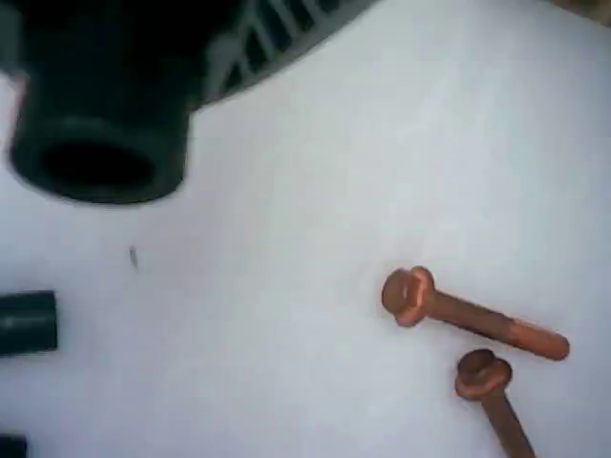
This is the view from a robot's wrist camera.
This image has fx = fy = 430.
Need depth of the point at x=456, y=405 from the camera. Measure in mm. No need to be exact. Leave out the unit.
259
